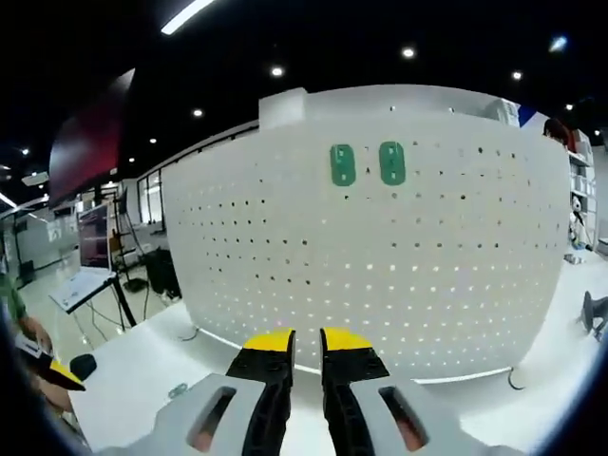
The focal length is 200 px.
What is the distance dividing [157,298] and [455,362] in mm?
2842

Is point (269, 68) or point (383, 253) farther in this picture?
point (269, 68)

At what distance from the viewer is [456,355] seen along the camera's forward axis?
0.187m

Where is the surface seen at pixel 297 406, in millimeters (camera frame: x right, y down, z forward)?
(-14, 249, 214)

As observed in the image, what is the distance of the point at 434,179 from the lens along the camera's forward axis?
0.166 m

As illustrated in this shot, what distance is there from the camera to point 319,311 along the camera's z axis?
24.9 centimetres

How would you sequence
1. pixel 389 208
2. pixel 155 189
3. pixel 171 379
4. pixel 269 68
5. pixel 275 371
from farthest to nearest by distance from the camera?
pixel 155 189 > pixel 269 68 > pixel 171 379 > pixel 389 208 > pixel 275 371

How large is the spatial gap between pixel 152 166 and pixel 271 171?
6567 millimetres

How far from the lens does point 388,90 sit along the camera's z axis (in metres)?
2.053

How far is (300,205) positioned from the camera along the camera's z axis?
226 mm

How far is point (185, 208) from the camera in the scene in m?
0.309

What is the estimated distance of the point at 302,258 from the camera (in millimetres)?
241

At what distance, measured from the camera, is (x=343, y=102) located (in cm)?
230.3

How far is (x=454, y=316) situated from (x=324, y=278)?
0.175 m

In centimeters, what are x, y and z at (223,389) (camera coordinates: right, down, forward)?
(-2.8, 5.2, 4.9)

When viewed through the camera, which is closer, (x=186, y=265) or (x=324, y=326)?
(x=324, y=326)

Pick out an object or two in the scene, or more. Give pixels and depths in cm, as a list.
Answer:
- white perforated pegboard (380, 266): 20.7 cm

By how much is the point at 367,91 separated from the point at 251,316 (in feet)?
9.675
